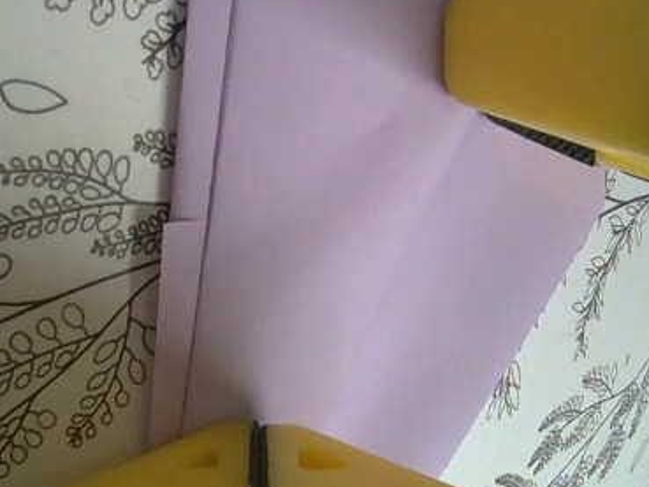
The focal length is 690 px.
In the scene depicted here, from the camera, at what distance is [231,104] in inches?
3.24

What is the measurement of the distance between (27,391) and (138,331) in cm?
1.4

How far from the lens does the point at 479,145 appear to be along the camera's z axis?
0.381 ft

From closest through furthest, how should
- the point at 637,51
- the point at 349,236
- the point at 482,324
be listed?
1. the point at 637,51
2. the point at 349,236
3. the point at 482,324

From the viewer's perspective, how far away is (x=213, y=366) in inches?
3.49

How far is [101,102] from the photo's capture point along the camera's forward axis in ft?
0.24

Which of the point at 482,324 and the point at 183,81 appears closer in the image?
the point at 183,81

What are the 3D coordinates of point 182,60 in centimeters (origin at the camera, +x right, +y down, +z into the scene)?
(-1.7, -2.2, 7.9)

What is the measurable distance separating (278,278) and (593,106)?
0.142ft

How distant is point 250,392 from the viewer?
0.09m

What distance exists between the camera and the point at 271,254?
90 mm

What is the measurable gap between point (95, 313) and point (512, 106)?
2.18 inches

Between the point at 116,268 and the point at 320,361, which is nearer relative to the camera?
the point at 116,268

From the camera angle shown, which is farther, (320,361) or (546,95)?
(320,361)

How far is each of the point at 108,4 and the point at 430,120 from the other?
5.1cm

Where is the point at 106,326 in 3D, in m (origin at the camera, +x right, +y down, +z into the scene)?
(-0.026, 0.010, 0.078)

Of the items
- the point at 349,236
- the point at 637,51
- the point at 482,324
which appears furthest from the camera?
the point at 482,324

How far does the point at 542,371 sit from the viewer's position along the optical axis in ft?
0.49

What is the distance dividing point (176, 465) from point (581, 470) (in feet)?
0.41

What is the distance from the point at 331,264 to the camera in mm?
97

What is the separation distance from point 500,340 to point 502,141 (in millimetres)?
39

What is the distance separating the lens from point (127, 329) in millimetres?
80

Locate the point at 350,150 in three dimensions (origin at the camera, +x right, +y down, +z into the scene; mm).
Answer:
(3, -13, 95)
